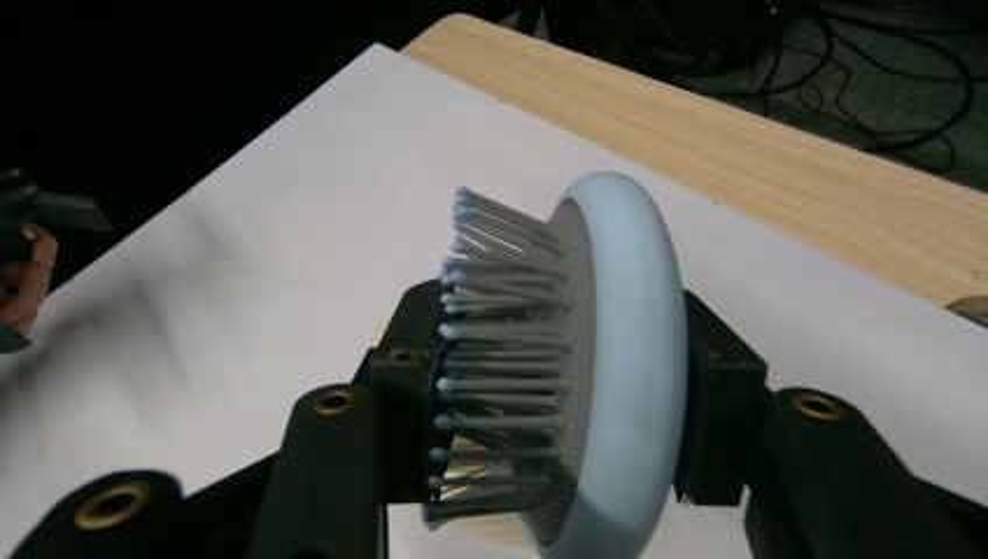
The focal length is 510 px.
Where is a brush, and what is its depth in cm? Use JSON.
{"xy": [558, 390], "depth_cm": 8.0}
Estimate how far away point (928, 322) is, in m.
0.242
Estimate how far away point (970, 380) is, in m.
0.224
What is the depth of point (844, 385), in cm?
23.8
